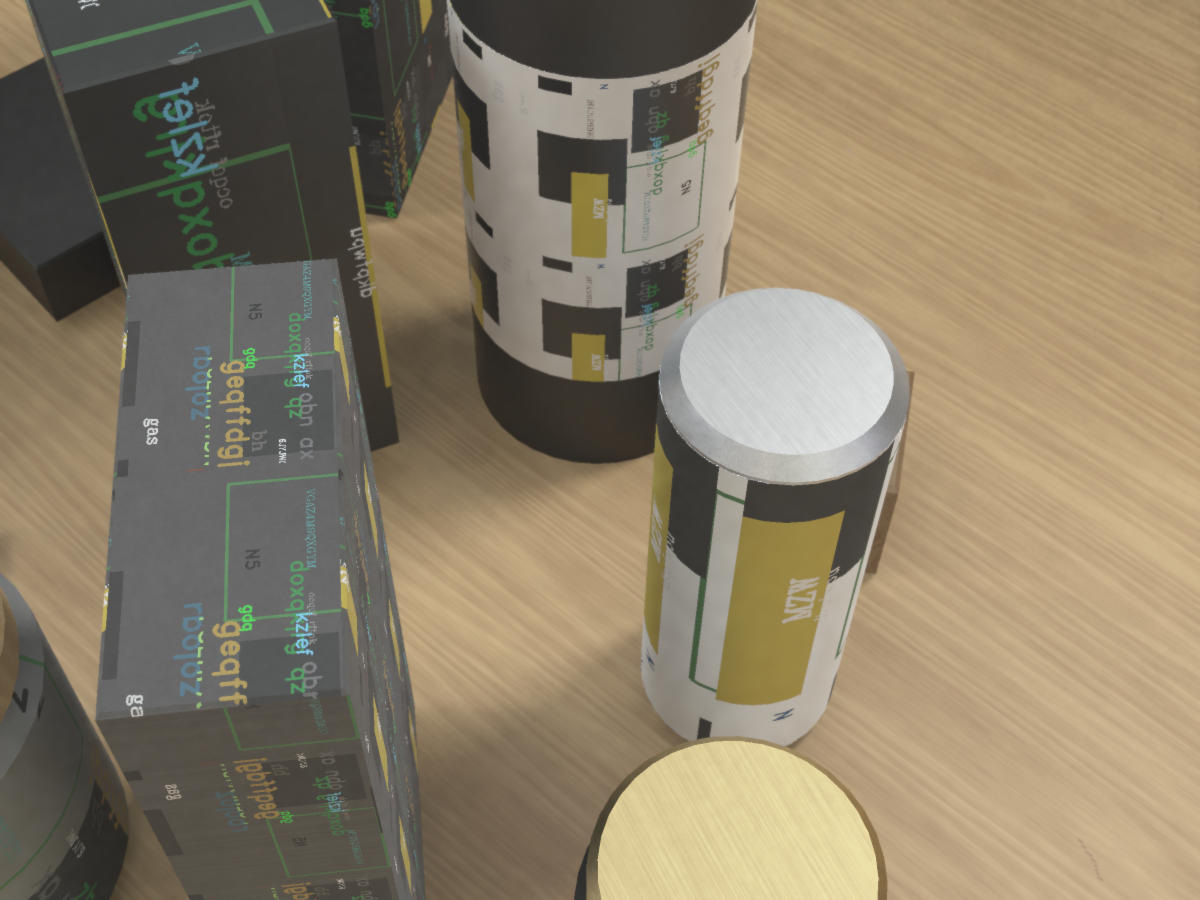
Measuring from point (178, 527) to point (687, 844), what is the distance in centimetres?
11.0

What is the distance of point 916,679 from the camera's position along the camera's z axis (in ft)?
1.459

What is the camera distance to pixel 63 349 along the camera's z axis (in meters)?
0.512

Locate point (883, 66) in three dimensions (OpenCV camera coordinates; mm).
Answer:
(106, -143, 597)

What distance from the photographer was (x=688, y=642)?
15.31 inches

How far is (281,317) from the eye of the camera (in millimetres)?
286

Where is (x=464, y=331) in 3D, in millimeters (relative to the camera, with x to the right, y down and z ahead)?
(-44, -38, 518)

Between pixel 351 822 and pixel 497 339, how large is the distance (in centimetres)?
20.6

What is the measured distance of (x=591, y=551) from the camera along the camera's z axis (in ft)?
1.537

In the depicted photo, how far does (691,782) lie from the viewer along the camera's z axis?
0.304 metres

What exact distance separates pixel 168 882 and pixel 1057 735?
0.780ft

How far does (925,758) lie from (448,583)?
14.2cm

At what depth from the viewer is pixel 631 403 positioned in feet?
1.527

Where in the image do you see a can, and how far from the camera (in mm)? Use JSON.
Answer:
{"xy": [764, 508], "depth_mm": 333}

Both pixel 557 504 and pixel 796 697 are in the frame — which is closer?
pixel 796 697

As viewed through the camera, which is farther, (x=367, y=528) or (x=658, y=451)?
(x=658, y=451)

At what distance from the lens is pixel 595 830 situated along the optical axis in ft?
0.983

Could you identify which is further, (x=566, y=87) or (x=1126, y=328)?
(x=1126, y=328)
